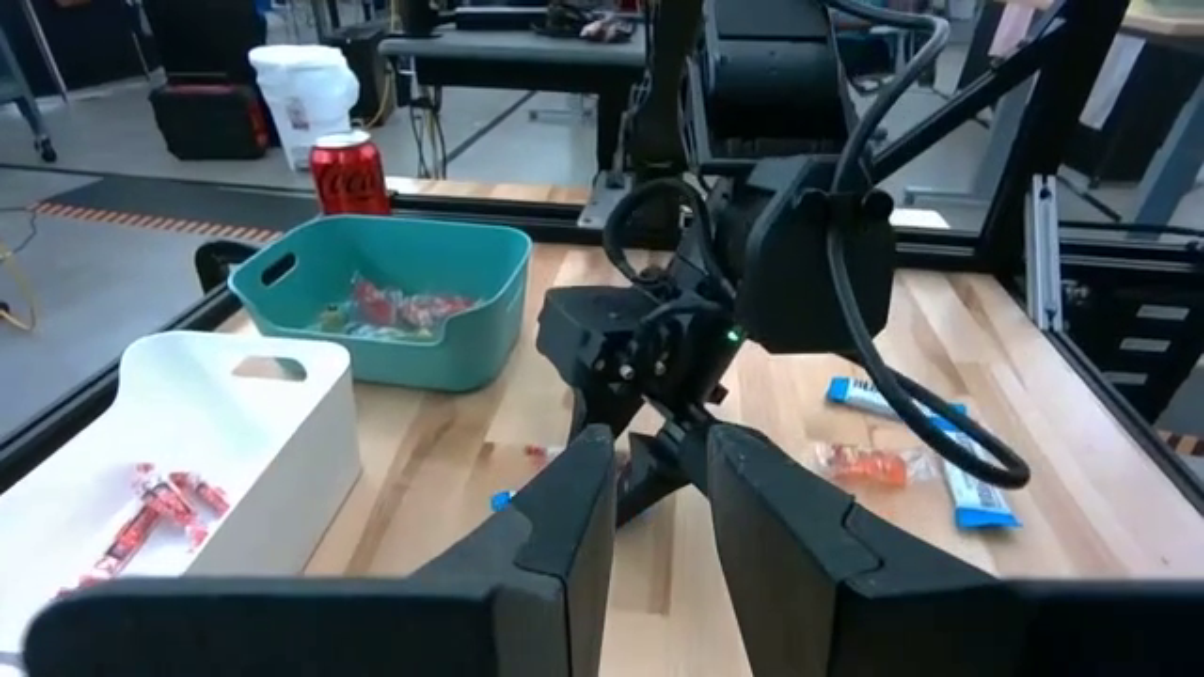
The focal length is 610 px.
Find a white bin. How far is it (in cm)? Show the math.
Pixel: (303, 74)
Edge pixels: (269, 112), (357, 79)
Size in the image = √((357 - 269)² + (112 - 79)²) = 94 px
True size ≈ 50.9 cm
Distance from the camera = focal length · true size / size in the image = 610 · 50.9 / 94 = 330.3 cm
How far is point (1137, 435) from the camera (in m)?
0.427
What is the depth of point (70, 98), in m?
4.234
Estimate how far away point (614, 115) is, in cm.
97.9
